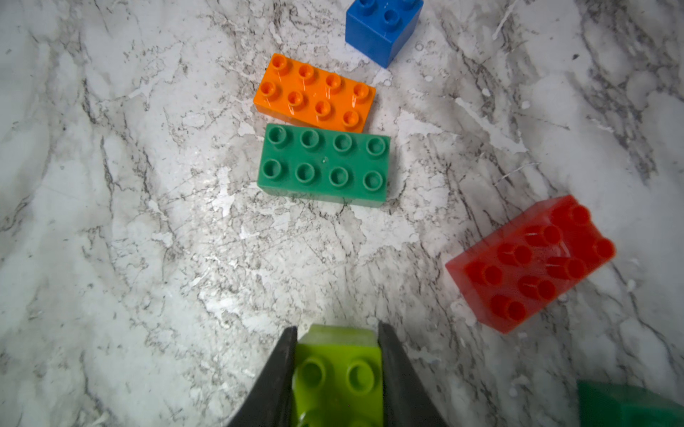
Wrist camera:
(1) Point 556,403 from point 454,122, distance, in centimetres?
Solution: About 14.4 cm, straight-line.
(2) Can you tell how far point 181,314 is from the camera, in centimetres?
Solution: 12.6 cm or so.
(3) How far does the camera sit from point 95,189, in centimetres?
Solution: 13.8 cm from the camera.
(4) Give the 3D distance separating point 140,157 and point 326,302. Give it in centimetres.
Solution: It's about 13.4 cm.
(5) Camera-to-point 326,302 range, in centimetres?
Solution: Close to 12.7 cm.
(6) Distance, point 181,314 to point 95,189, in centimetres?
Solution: Somewhere around 8.6 cm.
